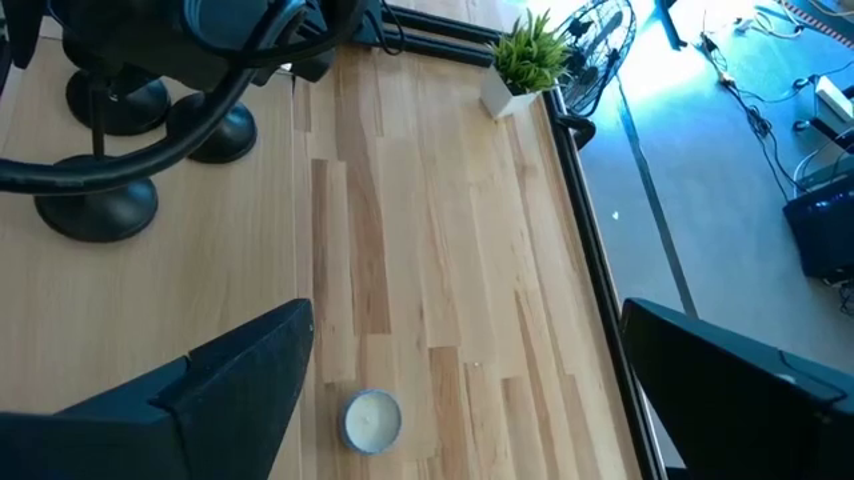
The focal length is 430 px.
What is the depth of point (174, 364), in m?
0.070
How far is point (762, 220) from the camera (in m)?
2.456
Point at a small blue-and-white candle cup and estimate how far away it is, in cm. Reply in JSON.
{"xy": [371, 419], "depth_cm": 44.1}
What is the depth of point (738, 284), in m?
2.163
